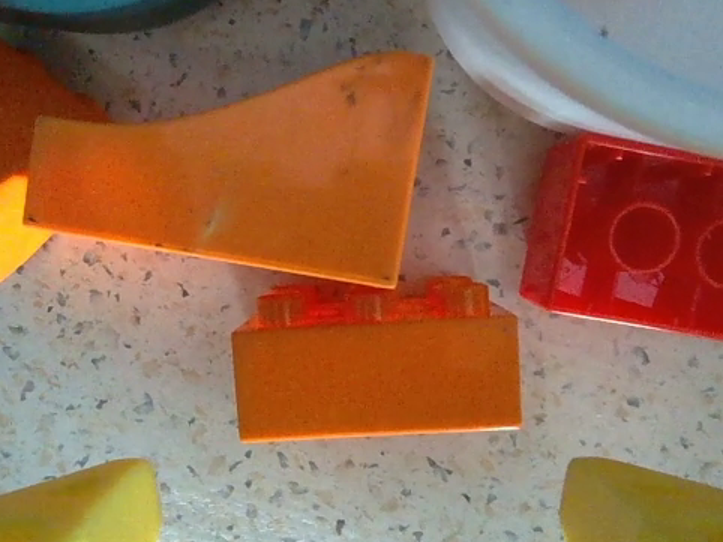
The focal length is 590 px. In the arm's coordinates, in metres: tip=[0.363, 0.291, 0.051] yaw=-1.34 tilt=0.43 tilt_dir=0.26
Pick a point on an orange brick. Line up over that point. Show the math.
Orange brick: at (378, 377)
Going straight down, the gripper lands at: (360, 422)
Error right in the image: about 0.004 m
Error up in the image: about 0.017 m
Image right, in the arm's axes = (cos(yaw), sin(yaw)) = (cos(-1.34), sin(-1.34)) = (0.229, -0.973)
Image up, in the arm's axes = (-sin(yaw), cos(yaw)) = (0.973, 0.229)
Move = error right * image right + error up * image up = 0.004 * (0.229, -0.973) + 0.017 * (0.973, 0.229) = (0.017, 0.000) m
Goal = tip + move = (0.363, 0.291) + (0.017, 0.000) = (0.380, 0.291) m
Distance to move = sqrt(0.017^2 + 0.000^2) = 0.017 m
Lined up before moving (within 0.02 m)? 0.017 < 0.02, so yes
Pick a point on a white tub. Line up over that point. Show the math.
White tub: at (543, 71)
Going straight down, the gripper lands at: (360, 422)
Error right in the image: about 0.022 m
Error up in the image: about 0.057 m
Image right, in the arm's axes = (cos(yaw), sin(yaw)) = (cos(-1.34), sin(-1.34)) = (0.229, -0.973)
Image up, in the arm's axes = (-sin(yaw), cos(yaw)) = (0.973, 0.229)
Move = error right * image right + error up * image up = 0.022 * (0.229, -0.973) + 0.057 * (0.973, 0.229) = (0.060, -0.008) m
Goal = tip + move = (0.363, 0.291) + (0.060, -0.008) = (0.423, 0.283) m
Distance to move = sqrt(0.060^2 + (-0.008)^2) = 0.061 m
Lined up before moving (within 0.02 m)? 0.061 >= 0.02, so no
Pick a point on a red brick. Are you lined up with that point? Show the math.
Red brick: at (678, 266)
Going straight down, the gripper lands at: (360, 422)
Error right in the image: about 0.058 m
Error up in the image: about 0.035 m
Image right, in the arm's axes = (cos(yaw), sin(yaw)) = (cos(-1.34), sin(-1.34)) = (0.229, -0.973)
Image up, in the arm's axes = (-sin(yaw), cos(yaw)) = (0.973, 0.229)
Move = error right * image right + error up * image up = 0.058 * (0.229, -0.973) + 0.035 * (0.973, 0.229) = (0.047, -0.048) m
Goal = tip + move = (0.363, 0.291) + (0.047, -0.048) = (0.410, 0.243) m
Distance to move = sqrt(0.047^2 + (-0.048)^2) = 0.067 m
Lined up (within 0.02 m)? 0.067 >= 0.02, so no
